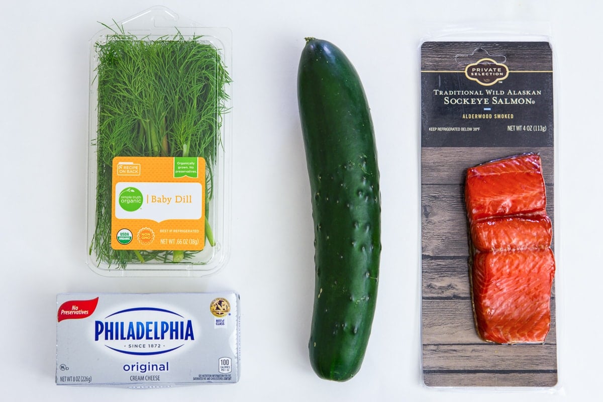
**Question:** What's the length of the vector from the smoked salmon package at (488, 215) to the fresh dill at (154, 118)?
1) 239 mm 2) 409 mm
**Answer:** 1

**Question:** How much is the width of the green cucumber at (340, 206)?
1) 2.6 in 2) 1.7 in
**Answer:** 2

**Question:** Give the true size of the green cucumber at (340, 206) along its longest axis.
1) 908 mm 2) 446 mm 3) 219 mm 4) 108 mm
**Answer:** 3

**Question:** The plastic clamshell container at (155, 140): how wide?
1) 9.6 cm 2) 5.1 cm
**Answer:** 1

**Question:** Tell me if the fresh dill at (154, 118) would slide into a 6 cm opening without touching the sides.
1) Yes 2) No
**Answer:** 2

